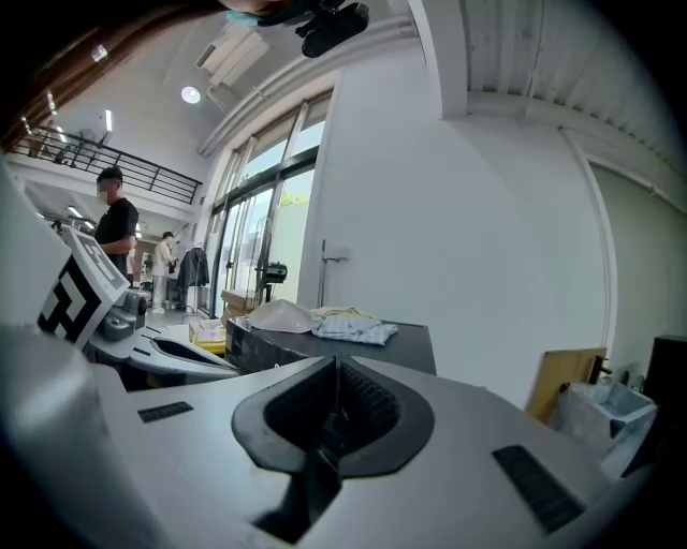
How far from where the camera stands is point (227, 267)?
2.26 m

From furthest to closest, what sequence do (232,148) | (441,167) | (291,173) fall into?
(232,148) > (291,173) > (441,167)

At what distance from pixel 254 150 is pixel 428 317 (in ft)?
13.26

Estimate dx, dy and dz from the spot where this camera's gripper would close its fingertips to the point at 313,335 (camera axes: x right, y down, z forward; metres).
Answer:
(-0.068, 0.110, 0.308)

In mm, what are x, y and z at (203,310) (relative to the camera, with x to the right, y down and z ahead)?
(-2739, 723, 2608)

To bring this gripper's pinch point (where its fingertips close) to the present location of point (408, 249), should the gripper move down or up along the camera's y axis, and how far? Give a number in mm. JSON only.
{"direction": "up", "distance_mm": 199}

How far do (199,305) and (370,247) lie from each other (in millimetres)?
3722

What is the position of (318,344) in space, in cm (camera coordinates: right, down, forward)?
(-5.3, 15.9, 34.6)

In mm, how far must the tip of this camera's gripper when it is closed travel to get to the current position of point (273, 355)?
271

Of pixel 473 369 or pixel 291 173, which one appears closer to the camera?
pixel 473 369

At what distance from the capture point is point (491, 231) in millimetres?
705

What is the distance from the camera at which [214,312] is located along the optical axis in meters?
2.48

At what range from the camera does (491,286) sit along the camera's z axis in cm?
68.8

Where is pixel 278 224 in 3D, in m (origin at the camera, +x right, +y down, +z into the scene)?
(-0.782, -0.609, 1.886)

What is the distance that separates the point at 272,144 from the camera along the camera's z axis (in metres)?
2.35

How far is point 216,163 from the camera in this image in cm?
296.5

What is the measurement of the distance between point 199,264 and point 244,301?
206.5 cm

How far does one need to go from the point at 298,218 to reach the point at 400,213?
1.17 meters

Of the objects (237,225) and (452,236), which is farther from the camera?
(237,225)

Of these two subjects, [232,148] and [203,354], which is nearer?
[203,354]

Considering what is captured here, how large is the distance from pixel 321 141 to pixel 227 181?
310.6 cm

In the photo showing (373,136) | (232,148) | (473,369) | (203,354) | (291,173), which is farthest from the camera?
(232,148)

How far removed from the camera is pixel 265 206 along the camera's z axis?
2.09 metres

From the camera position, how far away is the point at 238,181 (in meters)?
2.66

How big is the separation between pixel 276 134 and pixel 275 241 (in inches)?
90.78

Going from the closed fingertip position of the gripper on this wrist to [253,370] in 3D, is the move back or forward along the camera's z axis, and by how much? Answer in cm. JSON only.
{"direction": "forward", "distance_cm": 22.9}

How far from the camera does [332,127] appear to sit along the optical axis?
1312 millimetres
